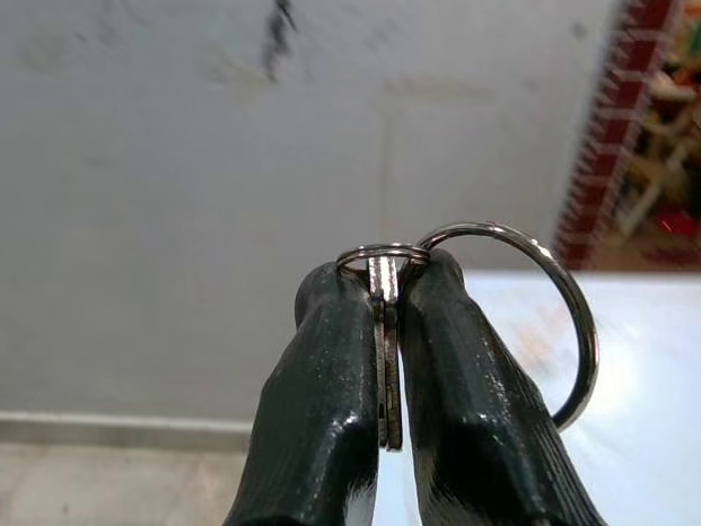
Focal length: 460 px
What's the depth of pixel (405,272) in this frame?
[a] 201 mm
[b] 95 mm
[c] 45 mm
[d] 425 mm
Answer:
[b] 95 mm
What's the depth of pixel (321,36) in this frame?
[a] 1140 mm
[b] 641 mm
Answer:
[b] 641 mm
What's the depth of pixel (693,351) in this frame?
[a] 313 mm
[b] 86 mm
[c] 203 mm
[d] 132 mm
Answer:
[a] 313 mm
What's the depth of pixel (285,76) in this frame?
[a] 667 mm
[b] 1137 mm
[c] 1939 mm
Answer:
[a] 667 mm
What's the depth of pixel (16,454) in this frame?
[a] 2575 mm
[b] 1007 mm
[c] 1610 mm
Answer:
[b] 1007 mm
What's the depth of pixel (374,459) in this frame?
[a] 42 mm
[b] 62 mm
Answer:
[b] 62 mm
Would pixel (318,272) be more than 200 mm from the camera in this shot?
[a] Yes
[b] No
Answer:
[b] No
